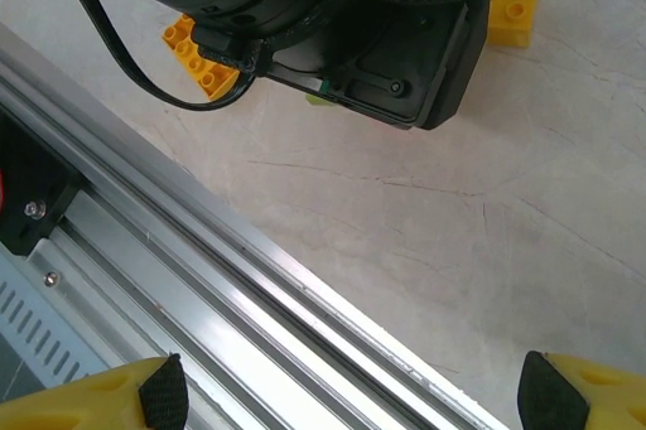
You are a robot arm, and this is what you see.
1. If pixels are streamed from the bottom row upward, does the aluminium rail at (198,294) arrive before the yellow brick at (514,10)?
Yes
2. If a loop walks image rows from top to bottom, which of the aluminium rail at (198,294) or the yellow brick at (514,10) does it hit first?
The yellow brick
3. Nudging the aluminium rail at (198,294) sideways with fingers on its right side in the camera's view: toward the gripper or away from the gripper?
Away from the gripper
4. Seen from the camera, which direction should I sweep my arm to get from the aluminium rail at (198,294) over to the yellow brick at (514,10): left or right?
Right
